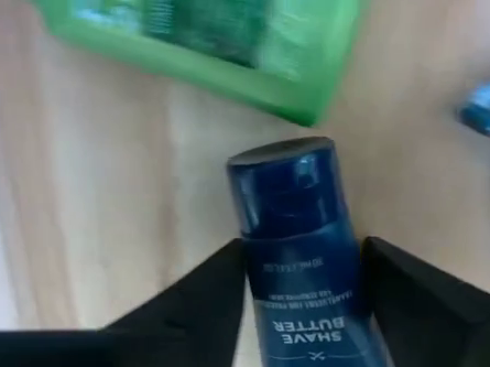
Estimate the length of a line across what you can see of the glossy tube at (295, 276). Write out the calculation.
Real size: about 2.9 cm
Endpoints: (250, 285), (360, 265)
Size in the image = sqrt((360 - 250)^2 + (285 - 265)^2) = 112 px
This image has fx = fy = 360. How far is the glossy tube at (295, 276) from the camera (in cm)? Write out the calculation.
Distance = focal length * real size / size in the image = 360 * 2.9 / 112 = 9.3 cm
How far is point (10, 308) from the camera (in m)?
0.134
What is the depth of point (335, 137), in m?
0.103
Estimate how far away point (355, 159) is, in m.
0.104
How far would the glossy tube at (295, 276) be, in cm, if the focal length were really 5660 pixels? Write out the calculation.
Distance = focal length * real size / size in the image = 5660 * 2.9 / 112 = 146.6 cm
